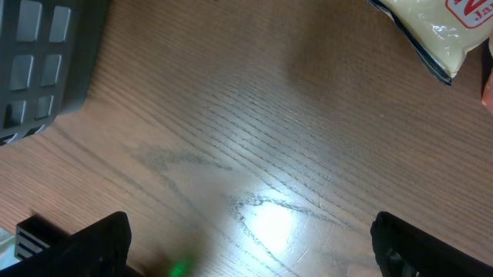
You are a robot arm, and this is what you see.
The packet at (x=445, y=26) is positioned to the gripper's right.
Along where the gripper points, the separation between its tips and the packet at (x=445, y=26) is 7 cm.
